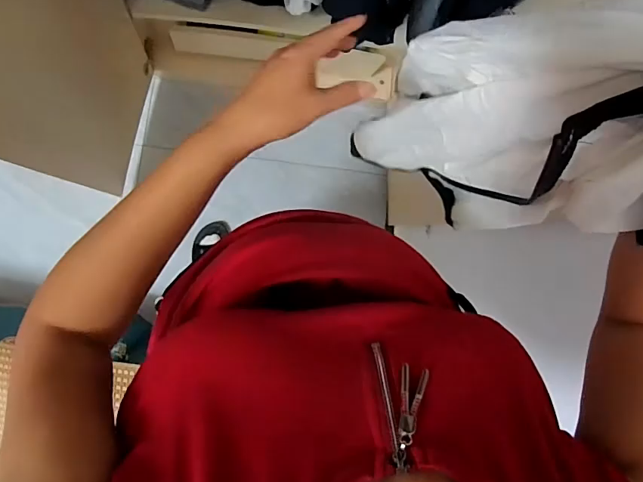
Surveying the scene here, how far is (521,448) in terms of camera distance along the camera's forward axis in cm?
22.1

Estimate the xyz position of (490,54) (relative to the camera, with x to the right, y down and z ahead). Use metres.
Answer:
(0.122, -0.133, 0.299)

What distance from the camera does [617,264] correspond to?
33.8cm

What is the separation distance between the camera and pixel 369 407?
24.5cm

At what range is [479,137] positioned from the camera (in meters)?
0.373

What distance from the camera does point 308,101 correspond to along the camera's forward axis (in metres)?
0.355

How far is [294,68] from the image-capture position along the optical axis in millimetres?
357

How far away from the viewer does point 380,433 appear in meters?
0.232

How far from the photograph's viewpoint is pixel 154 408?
257 millimetres

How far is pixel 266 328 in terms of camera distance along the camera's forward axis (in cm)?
30.6

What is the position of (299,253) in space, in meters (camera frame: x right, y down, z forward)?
(-0.018, 0.010, 0.382)

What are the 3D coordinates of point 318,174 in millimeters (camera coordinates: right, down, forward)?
(-9, -207, 1447)
